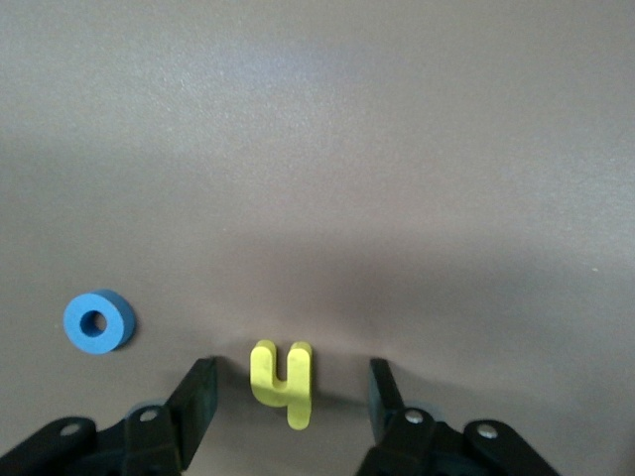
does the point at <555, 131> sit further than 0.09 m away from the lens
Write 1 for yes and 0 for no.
1
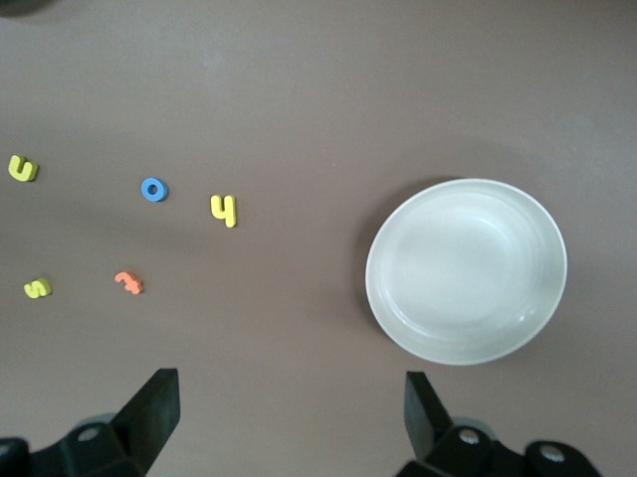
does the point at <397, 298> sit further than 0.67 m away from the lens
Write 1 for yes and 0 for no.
0
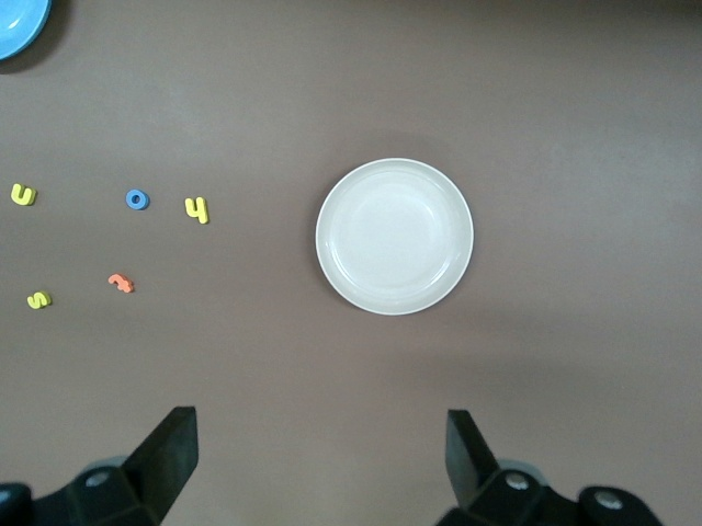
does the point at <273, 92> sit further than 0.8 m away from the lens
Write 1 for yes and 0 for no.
0
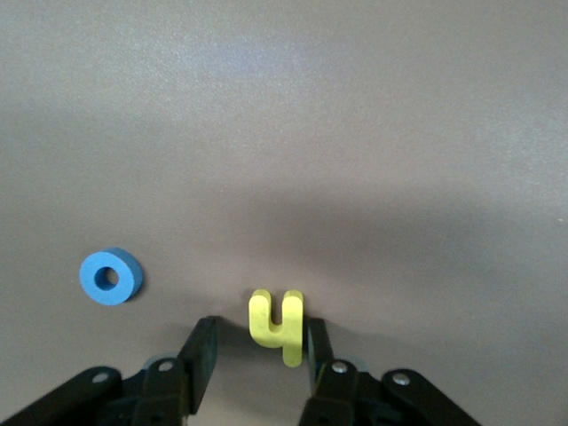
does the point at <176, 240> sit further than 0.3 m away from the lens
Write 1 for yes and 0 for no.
0
